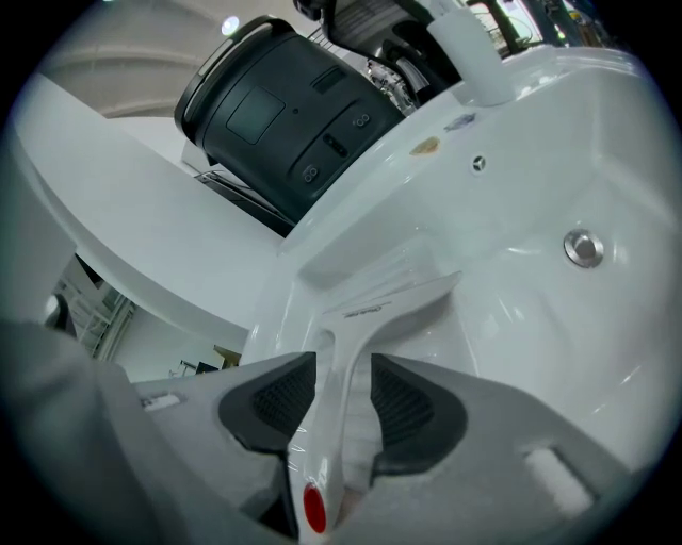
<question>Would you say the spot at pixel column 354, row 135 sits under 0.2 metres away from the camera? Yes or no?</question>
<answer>no</answer>
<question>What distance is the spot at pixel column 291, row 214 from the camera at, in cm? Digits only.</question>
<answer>53.1</answer>
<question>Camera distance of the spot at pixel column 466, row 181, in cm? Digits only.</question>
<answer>12.6</answer>
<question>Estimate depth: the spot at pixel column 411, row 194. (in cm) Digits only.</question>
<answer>15.3</answer>
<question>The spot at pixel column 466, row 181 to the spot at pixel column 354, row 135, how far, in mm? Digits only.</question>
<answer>419</answer>
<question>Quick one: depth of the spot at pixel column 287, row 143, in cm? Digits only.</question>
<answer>37.4</answer>
